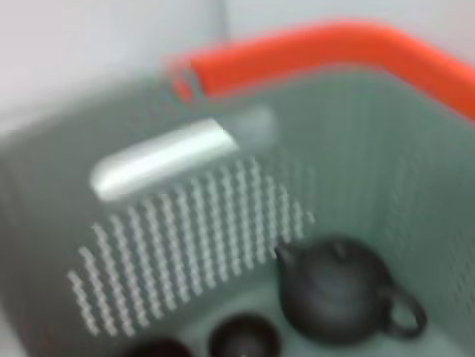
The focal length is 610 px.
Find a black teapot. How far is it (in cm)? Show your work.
Pixel: (340, 290)
Endpoints: (280, 296), (397, 284)
Size in the image = √((397 − 280)² + (296 − 284)²) = 118 px
Real size ≈ 8.4 cm
Depth = focal length × real size ÷ size in the image = 610 × 8.4 ÷ 118 = 43.4 cm
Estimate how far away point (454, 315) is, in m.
0.41
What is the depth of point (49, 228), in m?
0.31
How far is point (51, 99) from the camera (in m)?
0.65
